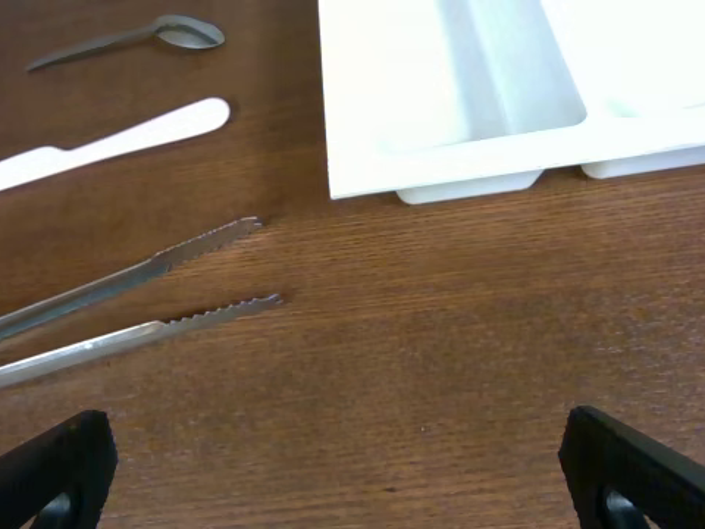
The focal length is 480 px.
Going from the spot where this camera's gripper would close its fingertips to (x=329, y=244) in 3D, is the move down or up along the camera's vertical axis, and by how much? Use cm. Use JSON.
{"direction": "up", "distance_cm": 4.3}

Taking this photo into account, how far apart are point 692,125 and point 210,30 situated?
0.834 feet

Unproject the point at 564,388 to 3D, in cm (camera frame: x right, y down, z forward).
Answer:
(7.5, 4.4, 16.9)

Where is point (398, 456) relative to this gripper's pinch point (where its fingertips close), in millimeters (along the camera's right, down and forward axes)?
(19, 33, 71)

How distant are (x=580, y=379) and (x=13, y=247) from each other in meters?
0.27

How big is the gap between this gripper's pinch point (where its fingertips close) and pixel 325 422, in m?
0.08

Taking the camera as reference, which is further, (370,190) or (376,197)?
(376,197)

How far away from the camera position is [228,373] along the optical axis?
0.619 feet

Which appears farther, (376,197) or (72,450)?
(376,197)

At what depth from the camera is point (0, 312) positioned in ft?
0.72

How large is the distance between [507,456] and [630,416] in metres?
0.04

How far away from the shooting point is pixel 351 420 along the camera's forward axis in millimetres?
174

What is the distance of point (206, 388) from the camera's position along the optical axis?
18.7 centimetres

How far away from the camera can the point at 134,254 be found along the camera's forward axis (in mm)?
222

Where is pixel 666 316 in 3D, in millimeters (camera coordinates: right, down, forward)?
(114, 19, 175)

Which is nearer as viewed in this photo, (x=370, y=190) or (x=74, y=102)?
(x=370, y=190)

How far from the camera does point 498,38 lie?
24.9cm

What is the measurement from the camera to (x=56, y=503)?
7.9cm

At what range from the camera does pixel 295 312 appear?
19.7 cm

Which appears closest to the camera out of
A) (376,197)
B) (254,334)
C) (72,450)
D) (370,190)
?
(72,450)

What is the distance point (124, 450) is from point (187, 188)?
0.12 meters

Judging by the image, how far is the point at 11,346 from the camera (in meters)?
0.21

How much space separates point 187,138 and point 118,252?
0.233 ft

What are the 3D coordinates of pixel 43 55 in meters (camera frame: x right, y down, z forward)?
(-0.205, -0.139, 0.309)

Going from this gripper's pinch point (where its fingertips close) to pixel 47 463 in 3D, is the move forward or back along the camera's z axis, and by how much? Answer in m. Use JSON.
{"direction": "back", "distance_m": 0.022}

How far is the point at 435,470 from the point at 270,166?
0.508 ft

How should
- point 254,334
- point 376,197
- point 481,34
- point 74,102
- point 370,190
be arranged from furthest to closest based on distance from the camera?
point 74,102, point 481,34, point 376,197, point 254,334, point 370,190
